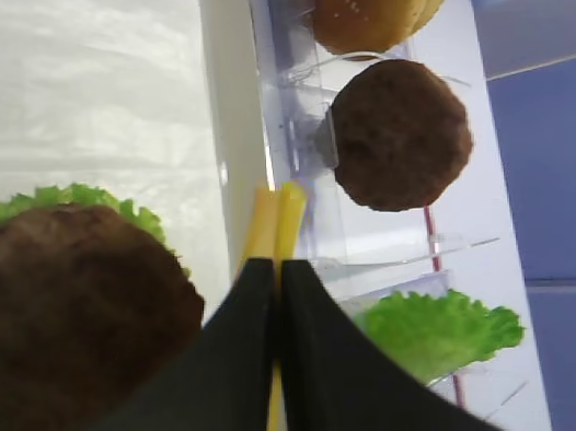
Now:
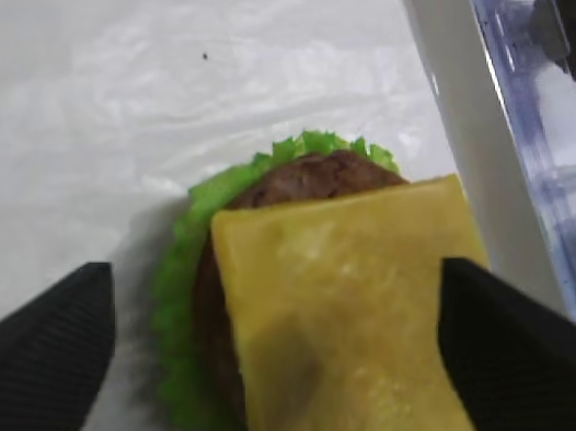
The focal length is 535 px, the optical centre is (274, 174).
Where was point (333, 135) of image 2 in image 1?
[103, 191]
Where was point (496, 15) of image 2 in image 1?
[290, 122]
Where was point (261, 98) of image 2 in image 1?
[44, 145]
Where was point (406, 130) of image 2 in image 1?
[187, 201]
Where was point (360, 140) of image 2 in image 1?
[129, 201]
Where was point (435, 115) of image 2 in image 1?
[218, 194]
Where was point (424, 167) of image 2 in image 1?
[197, 236]
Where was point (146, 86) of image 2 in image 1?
out of view
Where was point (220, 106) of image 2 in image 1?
out of view
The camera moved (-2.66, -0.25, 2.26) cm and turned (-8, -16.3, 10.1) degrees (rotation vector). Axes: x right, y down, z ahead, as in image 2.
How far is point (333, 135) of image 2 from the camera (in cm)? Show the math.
Same point in image 1: (103, 191)
Lens distortion: small
Without the rotation = (103, 191) rotated by (8, 16.3, -10.1) degrees = (259, 132)
Parallax in x = 259 - 333 = -74 px
Pixels from centre = 259 - 274 = -15 px
Depth = (focal length * move right - pixels from centre * move ahead) / parallax = (535 * (-2.66) - (-15) * 2.26) / (-74) = (-1423.1 - (-33.9)) / (-74) = -1389.2 / (-74) = 18.8 cm
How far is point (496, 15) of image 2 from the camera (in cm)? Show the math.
Same point in image 1: (290, 122)
Lens distortion: small
Without the rotation = (290, 122) rotated by (8, 16.3, -10.1) degrees = (432, 24)
Parallax in x = 432 - 496 = -64 px
Pixels from centre = 432 - 274 = 158 px
Depth = (focal length * move right - pixels from centre * move ahead) / parallax = (535 * (-2.66) - 158 * 2.26) / (-64) = (-1423.1 - 357.08) / (-64) = -1780.18 / (-64) = 27.8 cm
